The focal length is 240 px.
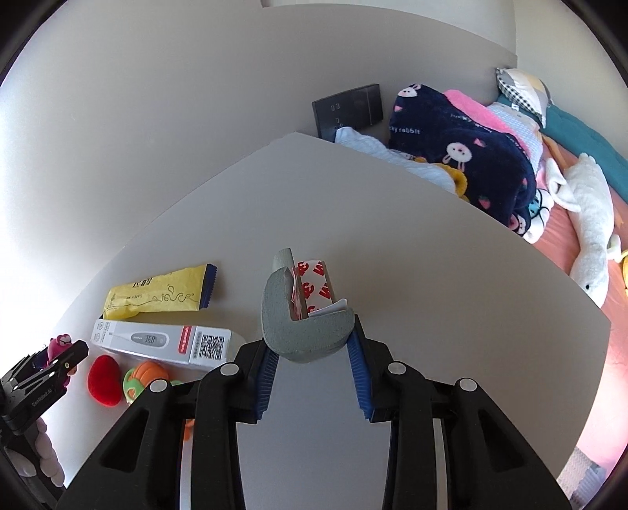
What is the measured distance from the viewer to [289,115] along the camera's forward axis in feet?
1.05

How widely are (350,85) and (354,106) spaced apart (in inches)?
1.70

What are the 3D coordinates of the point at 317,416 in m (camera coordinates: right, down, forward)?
(0.002, 0.089, 0.120)

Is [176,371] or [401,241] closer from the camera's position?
[176,371]

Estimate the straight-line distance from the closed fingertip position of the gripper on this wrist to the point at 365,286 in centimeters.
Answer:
5.4

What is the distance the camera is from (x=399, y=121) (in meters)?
0.37

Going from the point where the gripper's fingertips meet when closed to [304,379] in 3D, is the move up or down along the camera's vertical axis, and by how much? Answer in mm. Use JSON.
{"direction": "down", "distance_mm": 34}

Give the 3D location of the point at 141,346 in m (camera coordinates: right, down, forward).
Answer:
(-0.126, 0.060, 0.136)

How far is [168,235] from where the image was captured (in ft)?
0.80

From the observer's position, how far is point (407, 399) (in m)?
0.06

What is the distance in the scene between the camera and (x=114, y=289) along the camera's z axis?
182mm

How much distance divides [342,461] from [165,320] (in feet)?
0.57

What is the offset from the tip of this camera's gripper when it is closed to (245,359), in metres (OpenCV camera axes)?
(-0.027, 0.000, -0.044)

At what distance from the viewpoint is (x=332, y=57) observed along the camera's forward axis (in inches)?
11.24

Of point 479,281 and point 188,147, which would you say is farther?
point 188,147

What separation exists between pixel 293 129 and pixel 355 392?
0.36m

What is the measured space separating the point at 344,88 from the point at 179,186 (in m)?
0.32

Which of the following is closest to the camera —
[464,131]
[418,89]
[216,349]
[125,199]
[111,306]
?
[216,349]

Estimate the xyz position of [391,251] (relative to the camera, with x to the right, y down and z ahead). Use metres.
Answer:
(0.059, -0.009, 0.178)

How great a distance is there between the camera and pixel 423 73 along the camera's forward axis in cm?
42.5

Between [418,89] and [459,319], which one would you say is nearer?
[459,319]

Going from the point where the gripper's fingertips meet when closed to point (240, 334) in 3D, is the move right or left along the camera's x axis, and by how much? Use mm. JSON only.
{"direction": "left", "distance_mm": 53}

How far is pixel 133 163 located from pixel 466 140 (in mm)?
478

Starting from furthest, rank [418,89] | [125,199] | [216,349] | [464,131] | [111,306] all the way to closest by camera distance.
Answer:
[418,89]
[464,131]
[125,199]
[111,306]
[216,349]

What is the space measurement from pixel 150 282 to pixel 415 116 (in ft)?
1.51

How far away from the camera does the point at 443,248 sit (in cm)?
17.0

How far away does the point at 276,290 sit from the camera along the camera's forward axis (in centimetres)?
11.0
